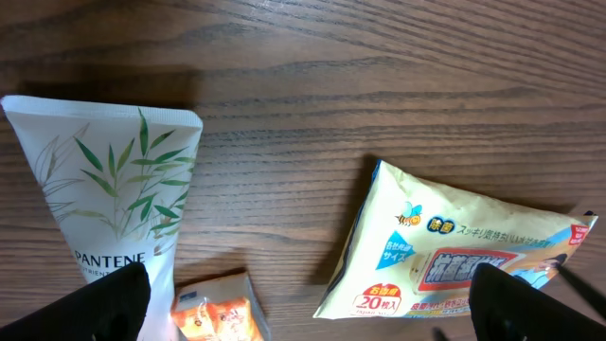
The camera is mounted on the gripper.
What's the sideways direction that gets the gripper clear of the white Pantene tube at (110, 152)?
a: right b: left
a
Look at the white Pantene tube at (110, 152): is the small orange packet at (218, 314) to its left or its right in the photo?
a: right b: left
a
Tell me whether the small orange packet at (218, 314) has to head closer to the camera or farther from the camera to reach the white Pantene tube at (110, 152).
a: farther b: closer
b
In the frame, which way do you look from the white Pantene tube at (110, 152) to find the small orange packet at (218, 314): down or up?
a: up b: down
b
